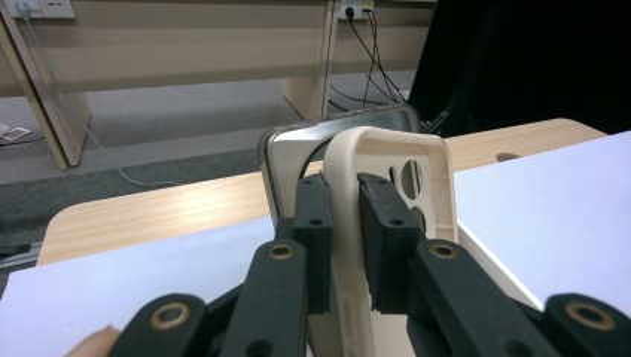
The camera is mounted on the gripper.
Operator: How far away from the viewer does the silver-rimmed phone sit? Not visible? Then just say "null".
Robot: 0.4 feet
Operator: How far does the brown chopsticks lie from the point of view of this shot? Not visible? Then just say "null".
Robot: null
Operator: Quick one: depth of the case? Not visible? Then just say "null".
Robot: 0.5 feet
